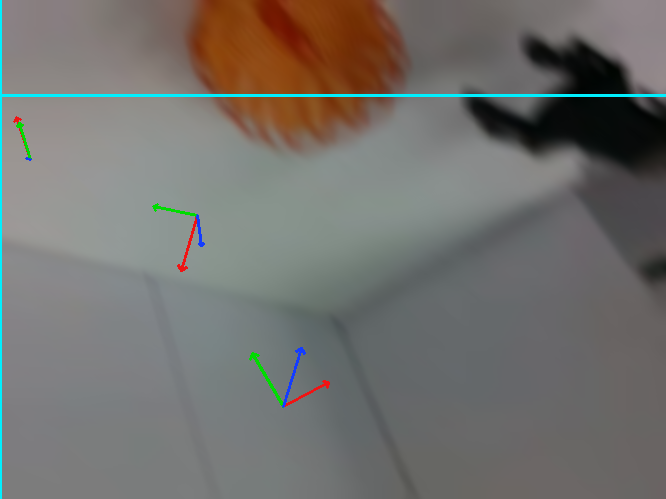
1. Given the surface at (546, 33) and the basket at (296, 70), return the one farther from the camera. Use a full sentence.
Of the surface at (546, 33) and the basket at (296, 70), the more remote from the camera is the surface at (546, 33).
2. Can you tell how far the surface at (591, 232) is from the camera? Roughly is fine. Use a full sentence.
Seen from the camera, the surface at (591, 232) lies at a depth of 0.85 m.
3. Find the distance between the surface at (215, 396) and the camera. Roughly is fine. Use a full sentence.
The surface at (215, 396) appears at a camera distance of 0.63 m.
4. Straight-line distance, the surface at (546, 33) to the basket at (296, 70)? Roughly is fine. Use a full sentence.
Between the surface at (546, 33) and the basket at (296, 70), the distance is 0.23 m.
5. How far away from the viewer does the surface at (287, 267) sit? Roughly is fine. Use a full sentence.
The depth of the surface at (287, 267) is 0.76 m.
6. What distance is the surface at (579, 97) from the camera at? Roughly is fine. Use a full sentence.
The distance between the lens and the surface at (579, 97) is 0.44 m.
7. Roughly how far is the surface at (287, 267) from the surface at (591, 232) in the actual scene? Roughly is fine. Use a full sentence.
From the surface at (287, 267) to the surface at (591, 232) it is 0.42 m.
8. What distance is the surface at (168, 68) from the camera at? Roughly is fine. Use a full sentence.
The surface at (168, 68) has a depth from the camera of 0.43 m.
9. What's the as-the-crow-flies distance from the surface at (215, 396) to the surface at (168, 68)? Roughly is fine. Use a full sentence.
The actual distance between the surface at (215, 396) and the surface at (168, 68) is close to 0.33 m.
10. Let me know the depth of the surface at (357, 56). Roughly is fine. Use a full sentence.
The surface at (357, 56) has a depth from the camera of 0.46 m.
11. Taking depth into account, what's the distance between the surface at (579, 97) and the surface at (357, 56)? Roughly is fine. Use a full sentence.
Going straight from the surface at (579, 97) to the surface at (357, 56) covers 0.16 m.
